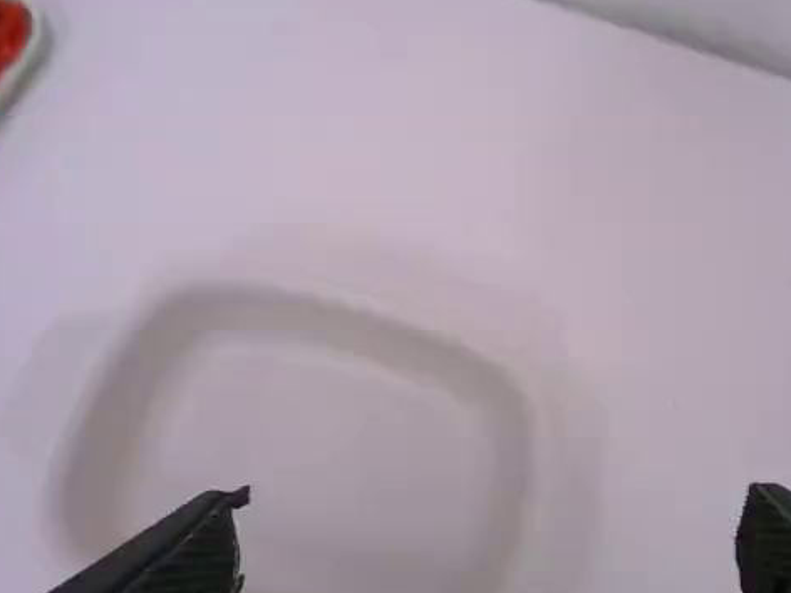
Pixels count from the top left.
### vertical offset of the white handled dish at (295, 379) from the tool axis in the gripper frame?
It's 0.107 m down in the gripper's frame.

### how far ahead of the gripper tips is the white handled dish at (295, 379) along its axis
About 0.194 m, forward only.

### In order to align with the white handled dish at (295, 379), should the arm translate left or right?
It's left for the white handled dish at (295, 379).

